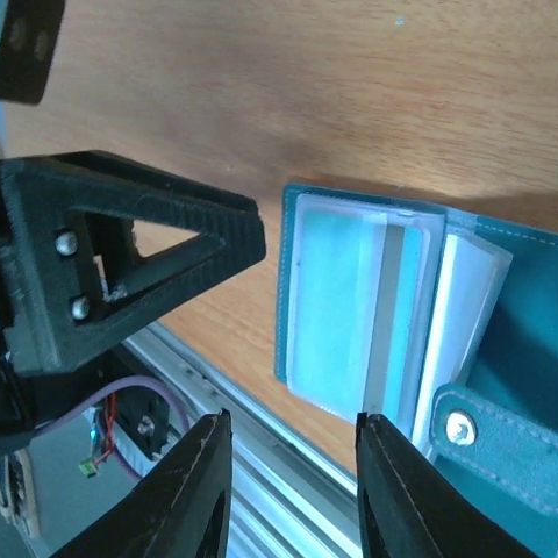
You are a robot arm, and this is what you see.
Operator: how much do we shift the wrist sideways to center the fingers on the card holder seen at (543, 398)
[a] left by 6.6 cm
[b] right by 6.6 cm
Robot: [b]
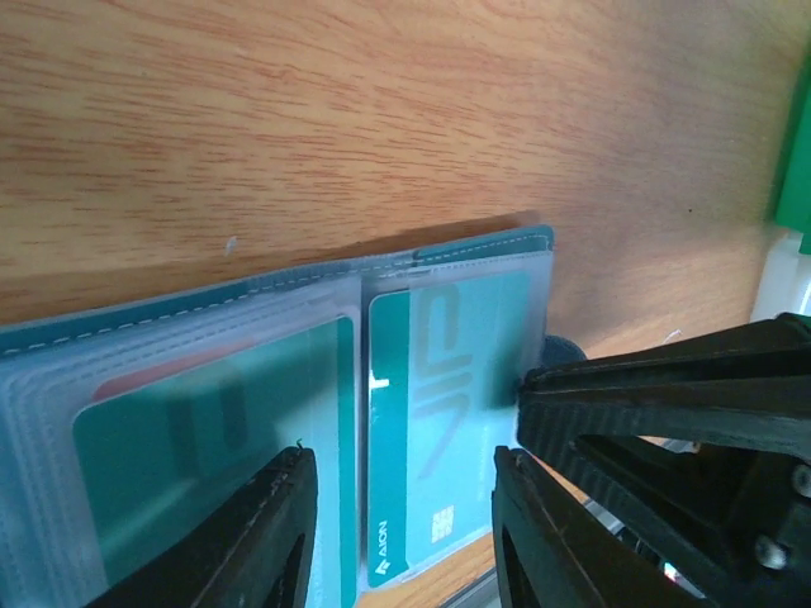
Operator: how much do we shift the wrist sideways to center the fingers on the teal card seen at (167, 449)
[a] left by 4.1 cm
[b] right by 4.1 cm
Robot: [a]
